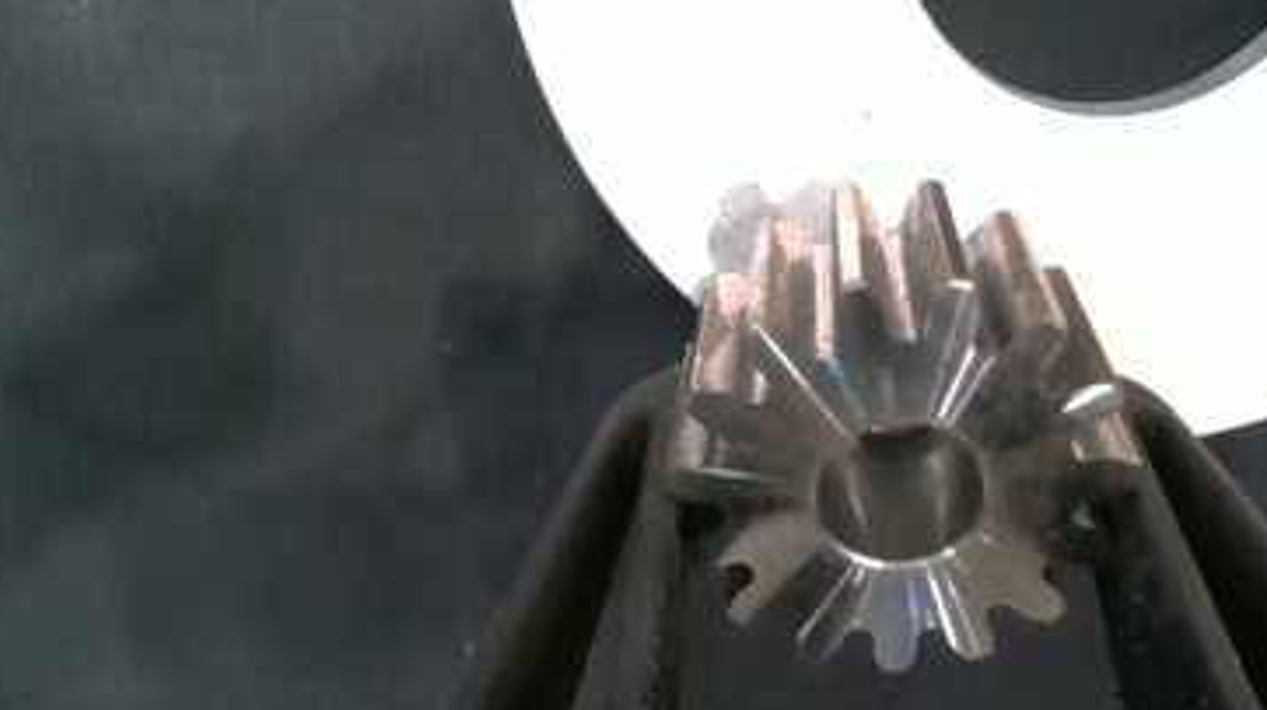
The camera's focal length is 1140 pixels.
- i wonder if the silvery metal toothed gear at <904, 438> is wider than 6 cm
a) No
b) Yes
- a
